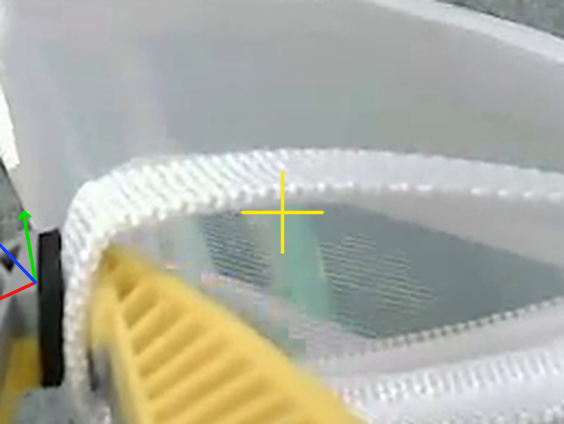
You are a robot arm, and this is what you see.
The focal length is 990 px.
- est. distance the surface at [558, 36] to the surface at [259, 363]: 28.2 centimeters
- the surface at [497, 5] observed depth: 35.2 centimeters
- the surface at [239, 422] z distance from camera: 9.8 centimeters
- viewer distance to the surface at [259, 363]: 10.5 centimeters
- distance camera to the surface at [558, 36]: 35.9 centimeters
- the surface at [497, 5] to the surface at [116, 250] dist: 25.7 centimeters
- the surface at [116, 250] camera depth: 12.5 centimeters
